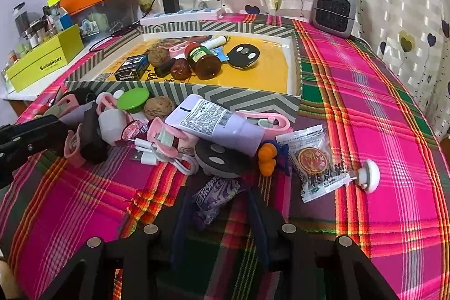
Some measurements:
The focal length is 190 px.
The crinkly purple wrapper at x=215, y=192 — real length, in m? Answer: 0.036 metres.
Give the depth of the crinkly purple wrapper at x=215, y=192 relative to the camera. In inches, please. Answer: Estimated at 4.7 inches.
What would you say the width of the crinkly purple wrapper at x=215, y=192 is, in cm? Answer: Close to 1.7 centimetres.
